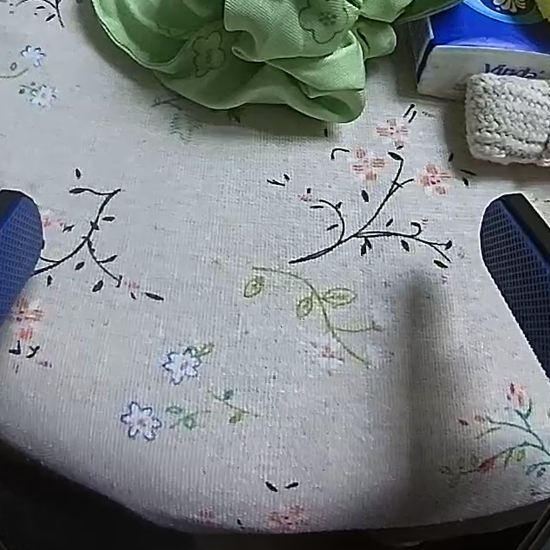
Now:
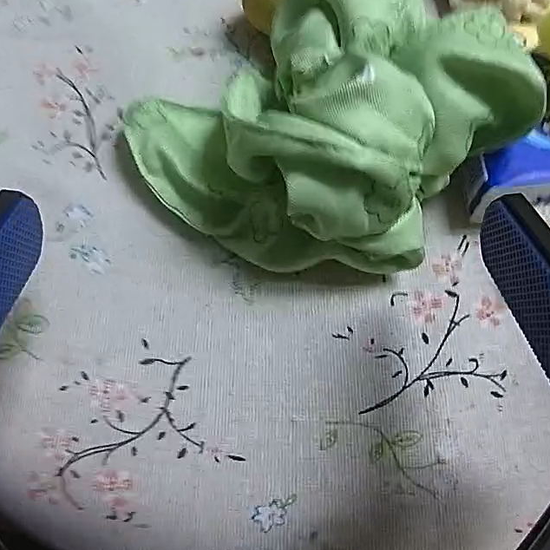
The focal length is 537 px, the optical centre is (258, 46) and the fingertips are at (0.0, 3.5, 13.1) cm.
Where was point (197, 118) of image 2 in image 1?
out of view
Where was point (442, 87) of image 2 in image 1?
out of view
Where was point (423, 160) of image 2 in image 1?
out of view
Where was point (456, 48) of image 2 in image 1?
out of view
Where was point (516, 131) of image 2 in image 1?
out of view
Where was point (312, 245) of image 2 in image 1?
[250, 75]
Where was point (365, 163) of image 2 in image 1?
out of view
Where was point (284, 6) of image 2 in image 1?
out of view
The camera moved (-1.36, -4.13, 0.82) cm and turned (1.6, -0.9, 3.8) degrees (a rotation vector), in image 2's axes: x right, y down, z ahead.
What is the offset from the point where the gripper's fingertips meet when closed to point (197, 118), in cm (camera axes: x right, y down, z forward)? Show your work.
Same point in image 1: out of view, so can't triangulate
Depth by eye ≈ 17.6 cm
Right of the camera = (x − centre x) × depth ÷ focal length = (197 − 258) × 17.6 ÷ 537 = -2.0 cm
Down from the camera = (y − centre y) × depth ÷ focal length = (118 − 46) × 17.6 ÷ 537 = 2.4 cm
From the fingertips = (right, down, depth) − fingertips = (-2.0, 2.4, 17.6) − (0.0, 3.5, 13.1) = (-2.0, -1.1, 4.5) cm
If I closed now, would that point be between the fingertips? no
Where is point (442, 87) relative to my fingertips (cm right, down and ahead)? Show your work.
Same point in image 1: out of view, so can't triangulate
Depth by eye ≈ 13.7 cm
Right of the camera ≈ 4.9 cm
Down from the camera ≈ 1.1 cm
From the fingertips = (right, down, depth) − fingertips = (4.9, 1.1, 13.7) − (0.0, 3.5, 13.1) = (4.9, -2.4, 0.6) cm
If I closed now, would that point be between the fingertips? no
